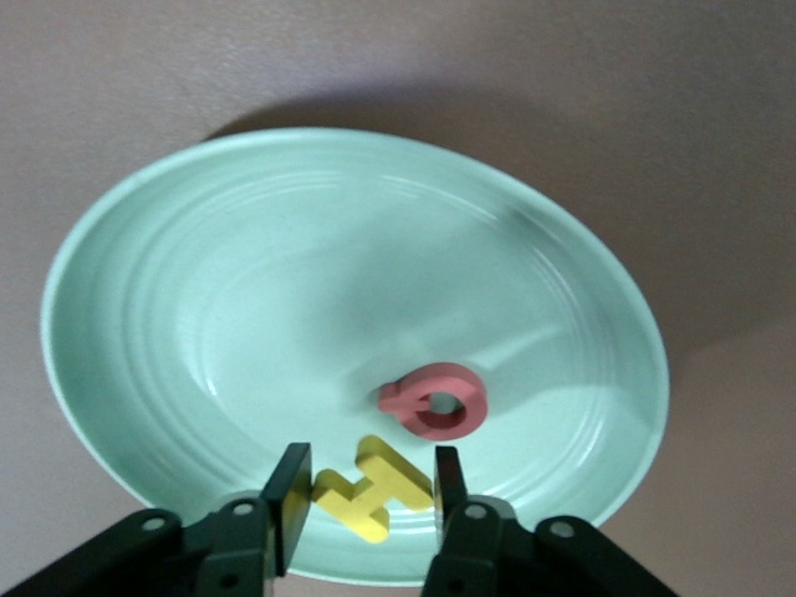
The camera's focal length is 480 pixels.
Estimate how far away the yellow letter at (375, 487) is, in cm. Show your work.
Real span ≈ 2.8 cm
Edges: (346, 525), (401, 456)
Span in the image = sqrt((401 - 346)^2 + (525 - 456)^2) = 88 px
Depth = focal length * real span / span in the image = 480 * 2.8 / 88 = 15.3 cm
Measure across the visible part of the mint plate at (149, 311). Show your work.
Real span ≈ 17.6 cm
Edges: (41, 322), (658, 331)
Span in the image = sqrt((658 - 41)^2 + (331 - 322)^2) = 617 px
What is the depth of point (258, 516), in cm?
11.3
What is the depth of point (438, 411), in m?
0.178
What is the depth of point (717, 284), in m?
0.151
